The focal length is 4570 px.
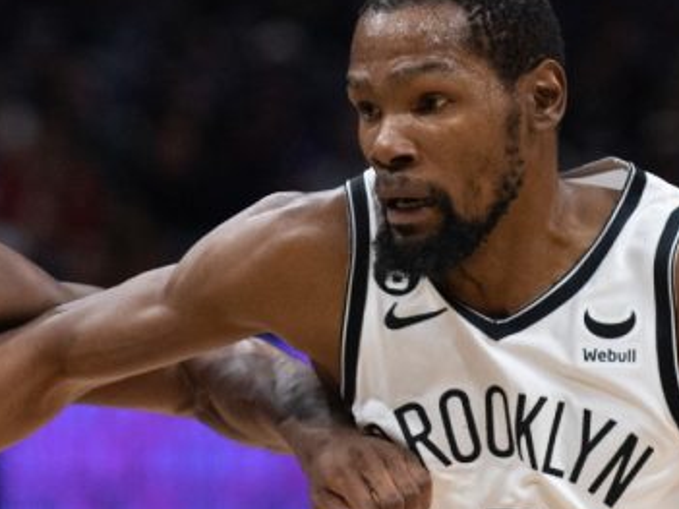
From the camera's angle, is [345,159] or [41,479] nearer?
[41,479]

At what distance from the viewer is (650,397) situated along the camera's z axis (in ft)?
27.8

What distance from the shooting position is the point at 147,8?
2358 cm

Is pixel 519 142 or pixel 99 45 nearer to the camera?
pixel 519 142

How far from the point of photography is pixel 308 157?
71.6 feet

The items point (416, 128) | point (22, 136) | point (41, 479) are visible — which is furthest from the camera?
point (22, 136)

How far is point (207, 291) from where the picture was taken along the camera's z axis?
8.84 metres

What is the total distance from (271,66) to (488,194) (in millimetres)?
14253

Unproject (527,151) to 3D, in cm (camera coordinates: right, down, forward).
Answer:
(36, -20, 871)

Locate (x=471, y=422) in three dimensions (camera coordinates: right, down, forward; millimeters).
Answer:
(249, 318, 8629)

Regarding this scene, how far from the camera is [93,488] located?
17903 mm

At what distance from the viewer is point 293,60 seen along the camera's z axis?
23.1 m

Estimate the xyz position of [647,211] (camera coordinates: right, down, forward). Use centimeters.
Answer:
(59, -8, 876)

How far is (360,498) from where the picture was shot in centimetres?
838

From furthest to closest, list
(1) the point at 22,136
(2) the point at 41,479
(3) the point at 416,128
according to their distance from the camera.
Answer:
1. (1) the point at 22,136
2. (2) the point at 41,479
3. (3) the point at 416,128

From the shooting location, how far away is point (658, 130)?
22.7 m

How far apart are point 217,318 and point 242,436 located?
792 mm

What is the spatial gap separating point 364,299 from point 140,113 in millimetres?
13254

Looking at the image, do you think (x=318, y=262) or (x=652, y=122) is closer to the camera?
(x=318, y=262)

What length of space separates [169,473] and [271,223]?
365 inches

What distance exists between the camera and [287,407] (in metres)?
9.19

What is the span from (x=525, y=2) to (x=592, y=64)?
49.5ft

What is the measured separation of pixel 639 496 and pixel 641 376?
0.74 feet
